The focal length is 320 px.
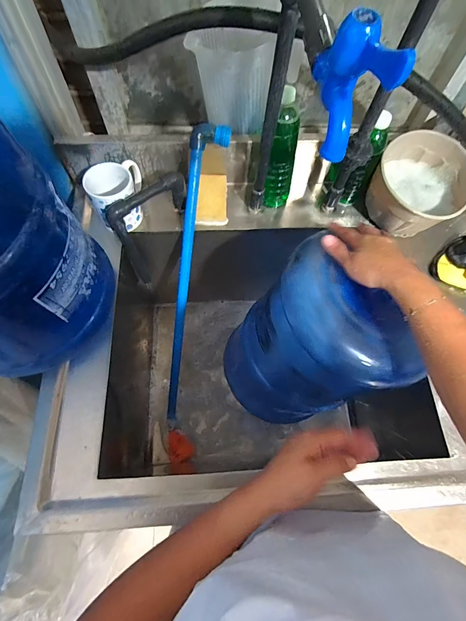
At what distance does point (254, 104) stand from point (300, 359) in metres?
0.42

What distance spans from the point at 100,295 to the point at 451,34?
0.75 meters

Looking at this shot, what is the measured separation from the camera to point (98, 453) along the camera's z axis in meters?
0.46

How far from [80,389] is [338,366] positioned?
38.1 cm

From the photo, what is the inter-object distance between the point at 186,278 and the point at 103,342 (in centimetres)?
21.0

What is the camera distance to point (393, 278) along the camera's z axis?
0.37 meters

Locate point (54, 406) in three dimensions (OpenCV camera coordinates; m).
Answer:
(-0.270, 0.146, 0.480)

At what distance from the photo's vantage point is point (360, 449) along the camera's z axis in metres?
0.36

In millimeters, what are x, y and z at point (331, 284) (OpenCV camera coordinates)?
(131, -35, 421)

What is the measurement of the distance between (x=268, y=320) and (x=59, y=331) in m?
0.30

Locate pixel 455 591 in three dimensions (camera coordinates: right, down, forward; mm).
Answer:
(143, 180, 203)

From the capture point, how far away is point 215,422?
0.81 m

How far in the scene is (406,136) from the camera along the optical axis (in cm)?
58.6

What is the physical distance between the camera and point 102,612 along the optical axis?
0.884 feet

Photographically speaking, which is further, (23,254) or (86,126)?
(86,126)

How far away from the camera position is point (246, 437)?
0.80 meters

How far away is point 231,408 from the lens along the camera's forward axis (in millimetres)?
817

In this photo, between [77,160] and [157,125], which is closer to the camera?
[77,160]

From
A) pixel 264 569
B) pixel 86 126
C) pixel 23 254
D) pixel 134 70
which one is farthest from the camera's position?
pixel 86 126

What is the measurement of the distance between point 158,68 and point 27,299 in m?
0.51

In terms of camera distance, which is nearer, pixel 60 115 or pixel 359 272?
pixel 359 272

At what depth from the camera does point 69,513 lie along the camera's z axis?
1.369 ft

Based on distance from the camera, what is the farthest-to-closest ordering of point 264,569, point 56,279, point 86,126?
point 86,126 → point 56,279 → point 264,569
